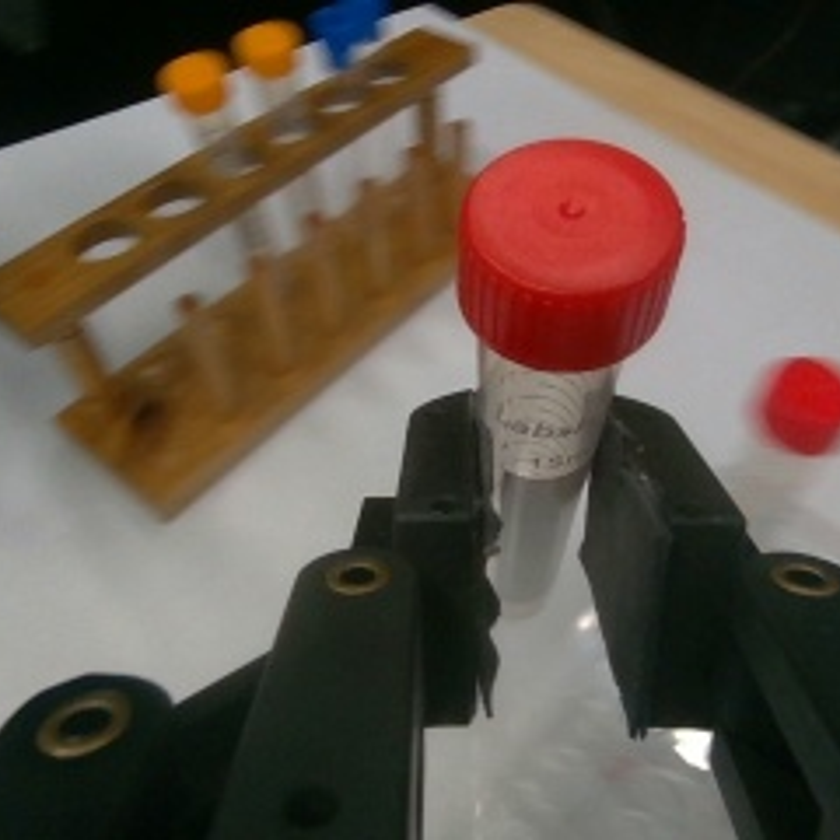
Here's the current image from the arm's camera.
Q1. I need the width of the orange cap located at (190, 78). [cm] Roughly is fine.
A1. Around 2 centimeters

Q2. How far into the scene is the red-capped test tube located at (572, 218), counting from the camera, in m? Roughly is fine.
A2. Around 0.06 meters

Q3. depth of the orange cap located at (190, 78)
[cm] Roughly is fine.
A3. Around 25 centimeters

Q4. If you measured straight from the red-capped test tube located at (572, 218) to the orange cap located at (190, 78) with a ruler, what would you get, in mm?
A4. Around 236 millimeters

